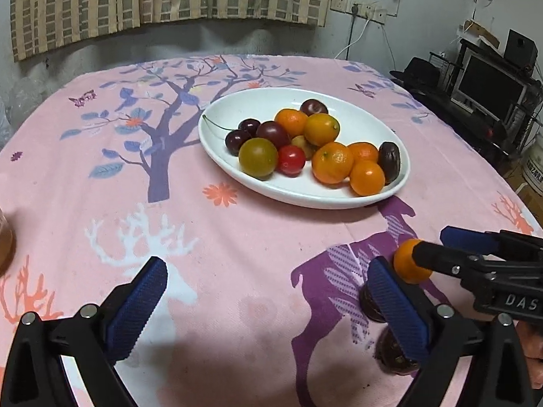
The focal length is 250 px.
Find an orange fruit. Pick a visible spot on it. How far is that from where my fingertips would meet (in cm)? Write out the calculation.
Where the fingertips would meet: at (266, 255), depth ≈ 13.1 cm
Orange fruit: at (331, 163), depth ≈ 22.9 cm
Forward = object depth − fingertip depth = 22.9 − 13.1 = 9.8 cm
Right of the fingertips ≈ 6.2 cm
Down from the fingertips ≈ -6.1 cm
Distance = √(forward² + right² + down²) = √(9.8² + 6.2² + (-6.1)²) = 13.1 cm
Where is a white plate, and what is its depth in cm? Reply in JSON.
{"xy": [260, 103], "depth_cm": 35.4}
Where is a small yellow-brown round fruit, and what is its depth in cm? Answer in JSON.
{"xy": [409, 271], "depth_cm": 16.4}
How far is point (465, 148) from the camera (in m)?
0.37
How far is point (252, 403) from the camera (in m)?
0.11
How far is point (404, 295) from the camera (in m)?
0.08
